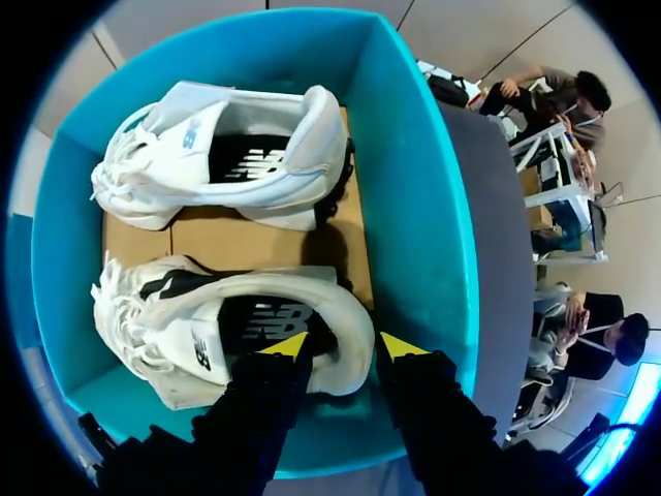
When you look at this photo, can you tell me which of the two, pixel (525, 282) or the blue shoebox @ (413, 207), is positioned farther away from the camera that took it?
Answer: pixel (525, 282)
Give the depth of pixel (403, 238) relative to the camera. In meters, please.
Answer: 0.142 m
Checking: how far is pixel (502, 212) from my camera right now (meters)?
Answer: 0.269 m
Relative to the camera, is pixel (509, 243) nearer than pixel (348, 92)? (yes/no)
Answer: no
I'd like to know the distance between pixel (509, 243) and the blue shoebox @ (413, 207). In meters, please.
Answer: 0.260 m
